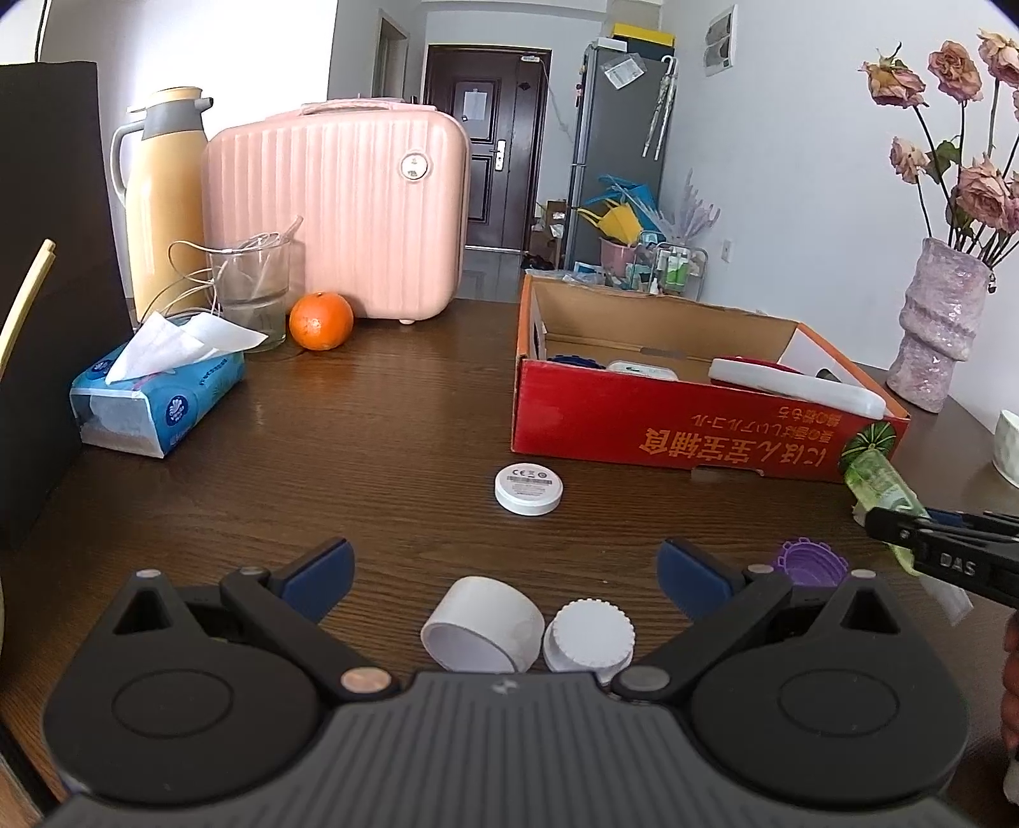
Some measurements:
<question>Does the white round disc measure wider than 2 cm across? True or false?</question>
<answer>true</answer>
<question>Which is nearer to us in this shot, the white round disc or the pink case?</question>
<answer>Going with the white round disc.</answer>
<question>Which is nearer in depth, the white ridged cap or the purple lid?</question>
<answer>The white ridged cap is closer to the camera.</answer>
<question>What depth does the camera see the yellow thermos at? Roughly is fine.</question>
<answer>42 cm.</answer>
